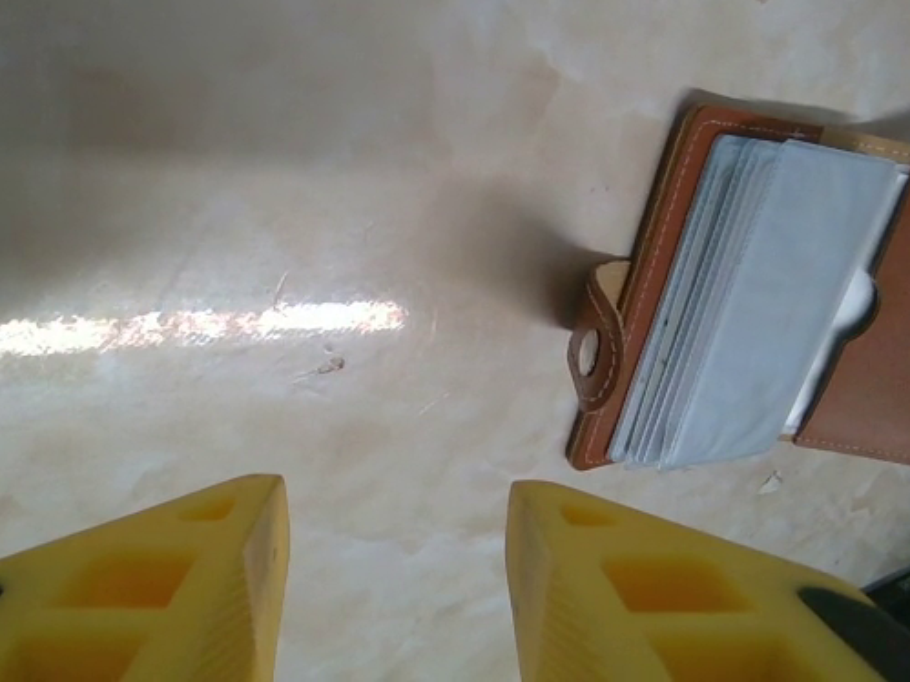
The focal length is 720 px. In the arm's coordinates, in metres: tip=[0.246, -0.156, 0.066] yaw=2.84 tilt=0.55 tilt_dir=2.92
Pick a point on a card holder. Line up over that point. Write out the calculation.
Card holder: pixel (901, 389)
Spot straight below the gripper: (251, 331)
Offset right in the image ≈ 0.210 m
Offset up in the image ≈ -0.068 m
Image right, in the arm's axes = (cos(yaw), sin(yaw)) = (cos(2.84), sin(2.84)) = (-0.955, 0.297)
Image up, in the arm's axes = (-sin(yaw), cos(yaw)) = (-0.297, -0.955)
Move = offset right · image right + offset up · image up = 0.210 · (-0.955, 0.297) + (-0.068) · (-0.297, -0.955) = (-0.180, 0.127) m
Target = tip + move = (0.246, -0.156) + (-0.180, 0.127) = (0.066, -0.029) m
Length of the move = √((-0.180)² + 0.127²) = 0.220 m
Lined up before the move (within 0.02 m)? 0.220 ≥ 0.02, so no
